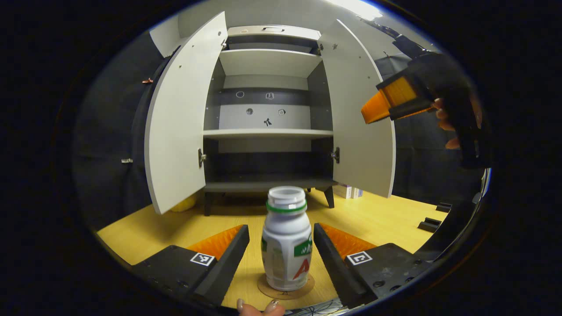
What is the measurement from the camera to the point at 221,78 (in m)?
0.589

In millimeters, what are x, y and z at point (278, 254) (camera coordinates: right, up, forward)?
(-2, -102, 106)

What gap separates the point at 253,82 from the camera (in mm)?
687

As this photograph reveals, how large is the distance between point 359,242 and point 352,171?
35.6 centimetres

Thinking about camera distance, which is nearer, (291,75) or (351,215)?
(351,215)

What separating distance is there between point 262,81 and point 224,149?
1.605ft

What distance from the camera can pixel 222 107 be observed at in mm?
677

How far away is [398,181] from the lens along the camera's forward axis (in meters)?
0.814

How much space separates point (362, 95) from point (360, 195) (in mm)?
545

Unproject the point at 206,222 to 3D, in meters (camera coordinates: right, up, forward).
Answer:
(-0.267, -0.252, 0.410)

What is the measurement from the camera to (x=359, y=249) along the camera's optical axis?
7.5 centimetres

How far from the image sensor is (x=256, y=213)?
1.704ft

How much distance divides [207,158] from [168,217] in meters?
0.335

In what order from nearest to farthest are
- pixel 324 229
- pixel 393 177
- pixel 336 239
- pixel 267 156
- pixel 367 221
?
pixel 336 239
pixel 324 229
pixel 393 177
pixel 367 221
pixel 267 156

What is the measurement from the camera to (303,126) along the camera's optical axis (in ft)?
2.481

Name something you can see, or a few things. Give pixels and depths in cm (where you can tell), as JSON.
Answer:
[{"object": "yellow wooden table", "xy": [377, 215], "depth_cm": 40.2}, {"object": "coaster", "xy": [286, 295]}, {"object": "cabinet", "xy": [268, 114], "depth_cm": 71.5}, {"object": "person", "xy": [271, 310]}]

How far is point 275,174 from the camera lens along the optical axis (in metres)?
0.684

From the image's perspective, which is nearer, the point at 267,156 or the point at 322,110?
the point at 322,110
